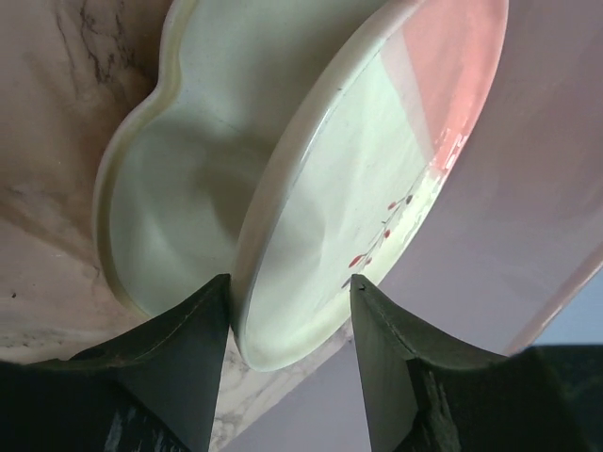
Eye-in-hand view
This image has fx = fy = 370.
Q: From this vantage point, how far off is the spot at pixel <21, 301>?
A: 15.5 cm.
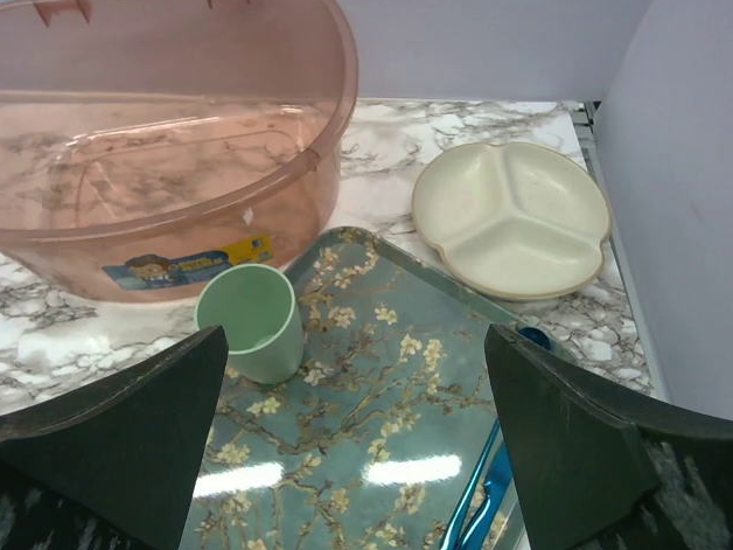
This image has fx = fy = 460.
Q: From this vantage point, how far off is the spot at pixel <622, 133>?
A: 57.5 cm.
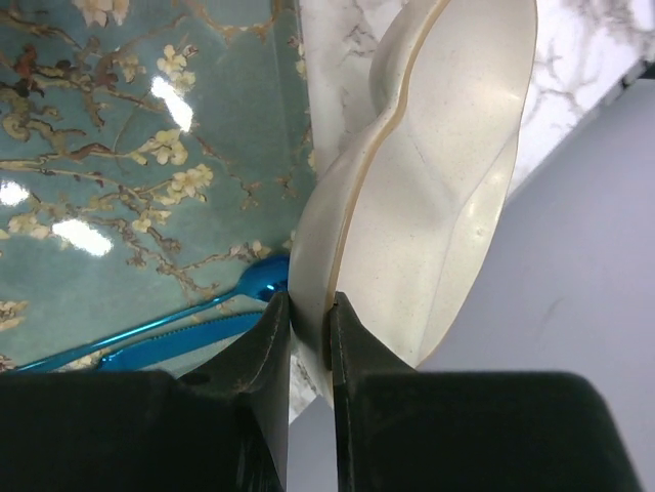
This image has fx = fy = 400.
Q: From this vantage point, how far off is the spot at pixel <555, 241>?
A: 35.5 cm.
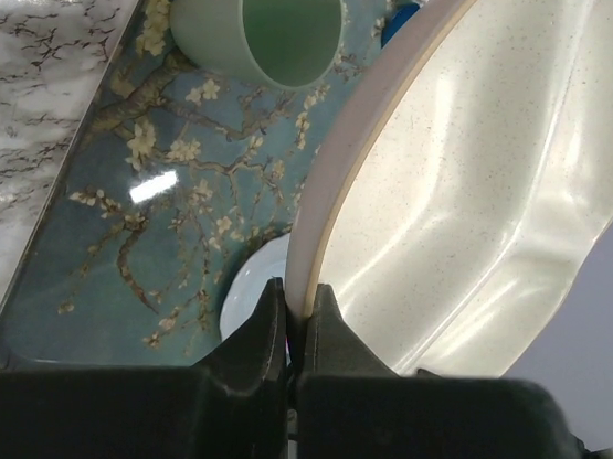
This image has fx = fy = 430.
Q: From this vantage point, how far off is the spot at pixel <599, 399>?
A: 58.7 cm.
